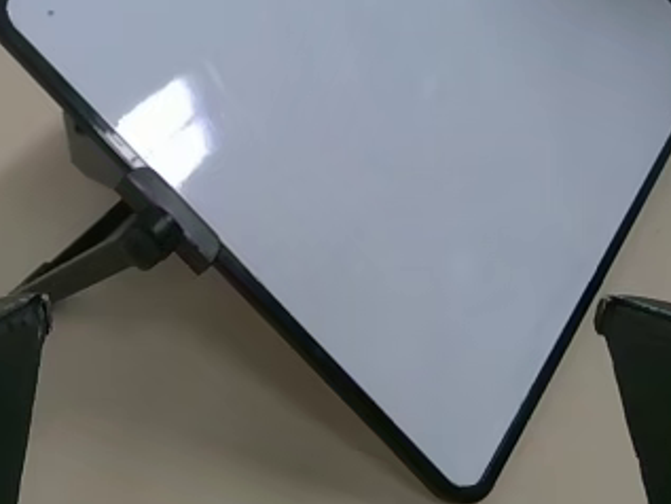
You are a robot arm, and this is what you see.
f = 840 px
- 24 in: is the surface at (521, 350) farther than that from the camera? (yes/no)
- no
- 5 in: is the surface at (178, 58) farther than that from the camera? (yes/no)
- yes
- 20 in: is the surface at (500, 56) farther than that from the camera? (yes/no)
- no
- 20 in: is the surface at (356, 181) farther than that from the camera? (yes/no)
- no
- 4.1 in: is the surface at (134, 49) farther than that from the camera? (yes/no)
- yes
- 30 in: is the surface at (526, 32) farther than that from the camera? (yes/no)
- no
